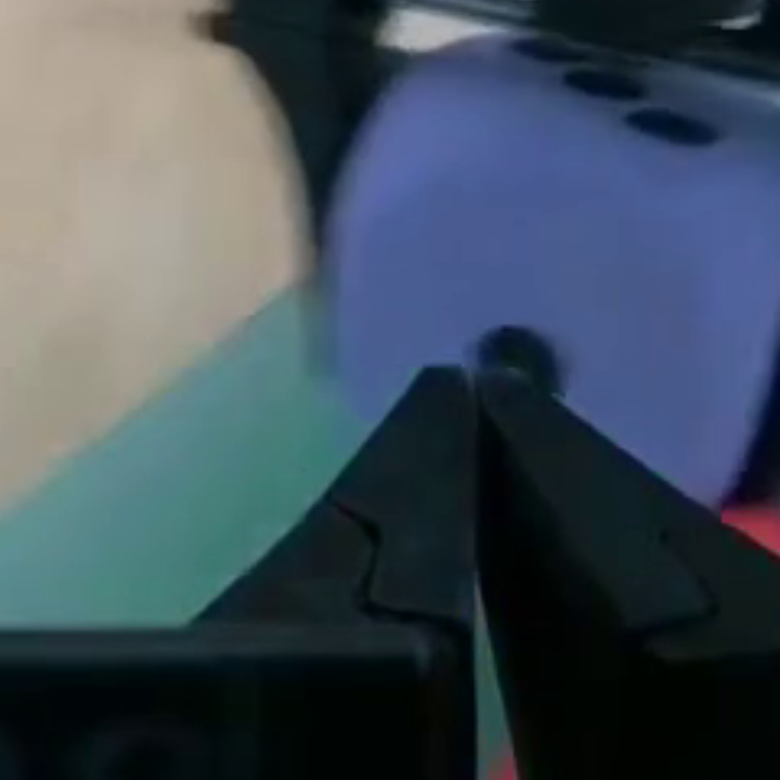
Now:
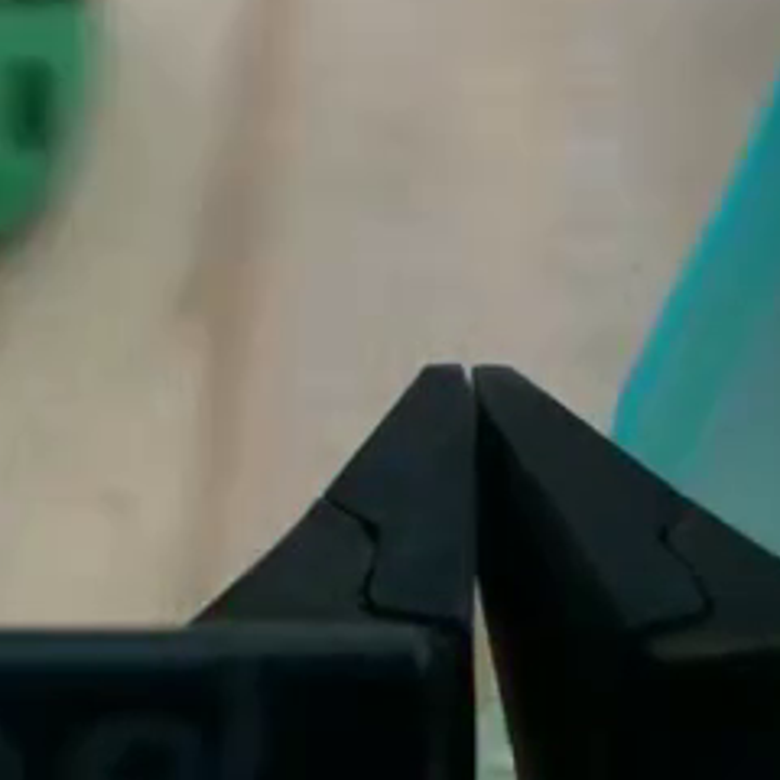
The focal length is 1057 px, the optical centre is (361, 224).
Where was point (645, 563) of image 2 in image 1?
on the gripper
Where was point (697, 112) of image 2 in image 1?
out of view
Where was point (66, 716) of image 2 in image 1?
on the gripper
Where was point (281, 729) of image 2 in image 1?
on the gripper
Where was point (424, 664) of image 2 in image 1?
on the gripper
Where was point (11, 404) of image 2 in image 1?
out of view
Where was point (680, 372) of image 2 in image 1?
out of view
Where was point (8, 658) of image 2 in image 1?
on the gripper
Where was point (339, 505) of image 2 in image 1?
on the gripper
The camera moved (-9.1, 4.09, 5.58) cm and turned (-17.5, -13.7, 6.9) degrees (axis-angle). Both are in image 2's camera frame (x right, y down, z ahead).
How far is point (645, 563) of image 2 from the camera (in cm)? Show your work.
In image 1: it moves with the camera, so can't triangulate
Estimated depth: about 6.5 cm
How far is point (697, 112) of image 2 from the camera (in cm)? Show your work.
In image 1: out of view, so can't triangulate
Estimated depth: about 19.3 cm
